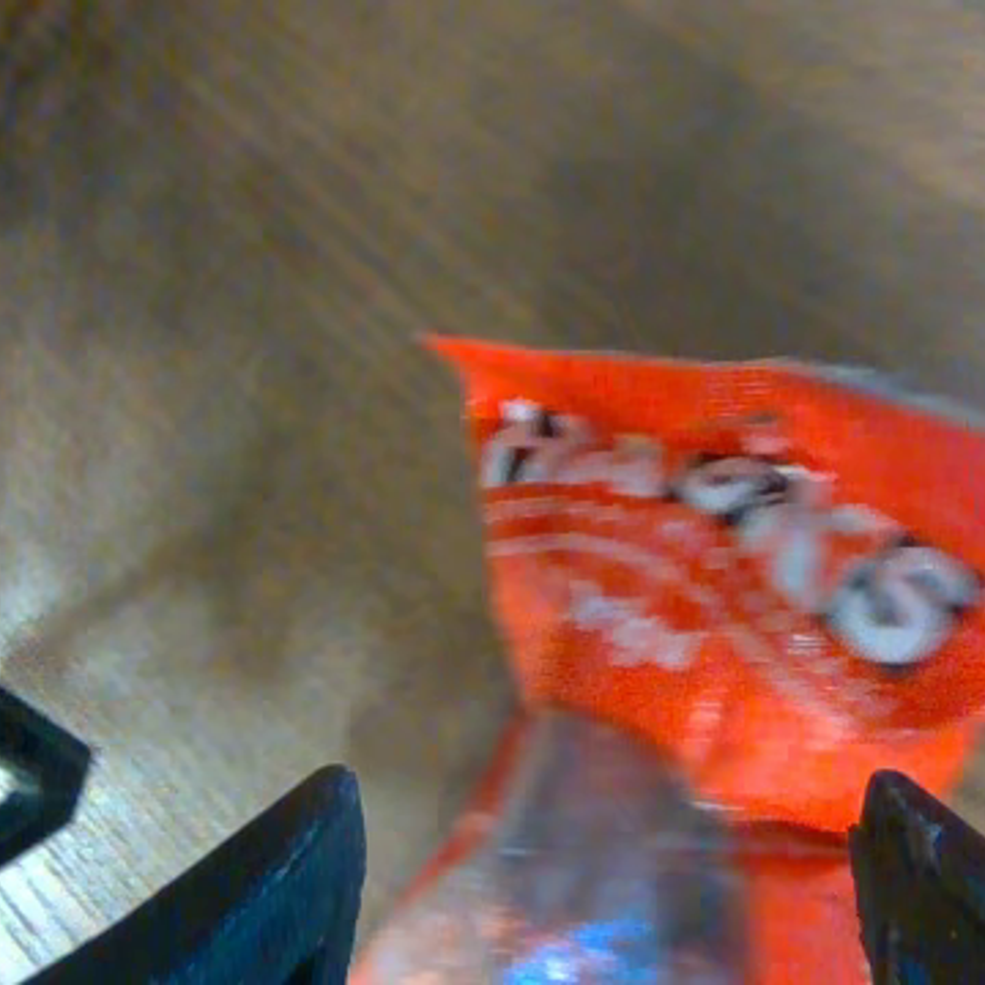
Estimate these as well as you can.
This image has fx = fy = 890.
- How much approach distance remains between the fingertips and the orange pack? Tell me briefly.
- Around 1.8 inches to go.
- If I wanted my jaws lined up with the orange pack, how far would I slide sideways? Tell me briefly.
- Approximately 1.8 inches right.
